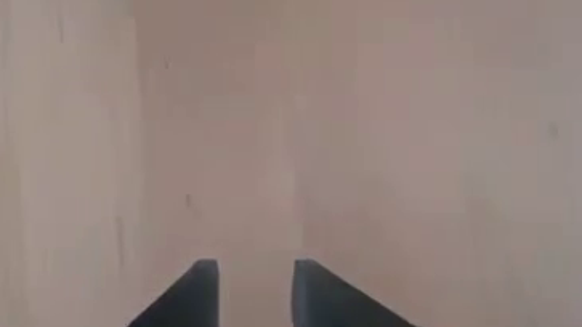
Question: Say the depth of the spot at pixel (13, 133).
Answer: 17.2cm

Question: The spot at pixel (436, 314) is how far from the camera?
Answer: 15.2cm

Question: How far off is the spot at pixel (523, 306) from whoever took this picture?
Answer: 15.1cm

